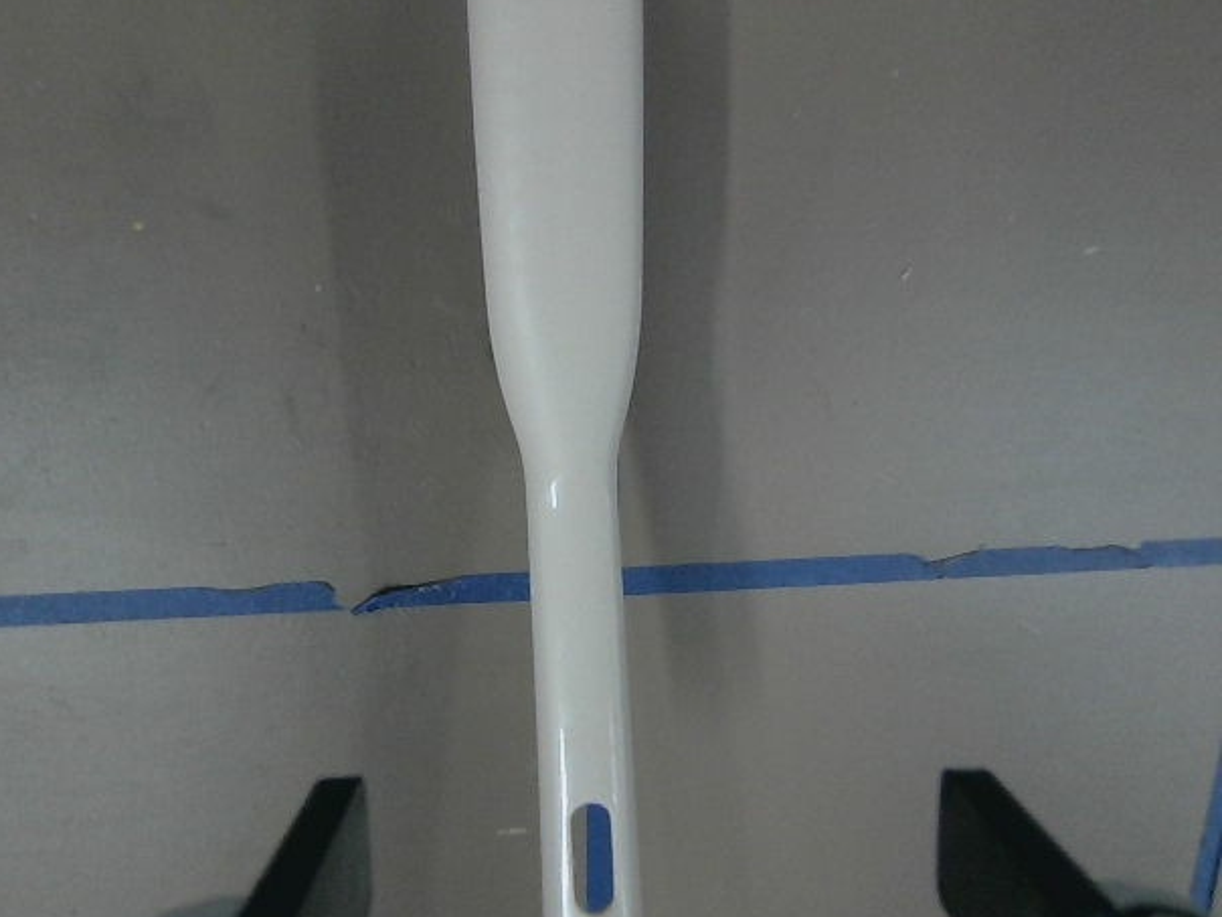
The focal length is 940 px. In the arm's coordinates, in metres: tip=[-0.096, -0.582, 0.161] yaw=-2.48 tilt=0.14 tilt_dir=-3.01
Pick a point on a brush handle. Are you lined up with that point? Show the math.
Brush handle: at (555, 29)
Where the gripper would land: (590, 636)
Offset right in the picture ~ -0.005 m
Offset up in the picture ~ 0.146 m
Picture right, in the arm's axes = (cos(yaw), sin(yaw)) = (cos(-2.48), sin(-2.48)) = (-0.789, -0.614)
Picture up, in the arm's axes = (-sin(yaw), cos(yaw)) = (0.614, -0.789)
Move = offset right * picture right + offset up * picture up = -0.005 * (-0.789, -0.614) + 0.146 * (0.614, -0.789) = (0.094, -0.112) m
Target = tip + move = (-0.096, -0.582) + (0.094, -0.112) = (-0.002, -0.694) m
Distance to move = sqrt(0.094**2 + (-0.112)**2) = 0.146 m
Lined up (within 0.02 m)? 0.146 >= 0.02, so no
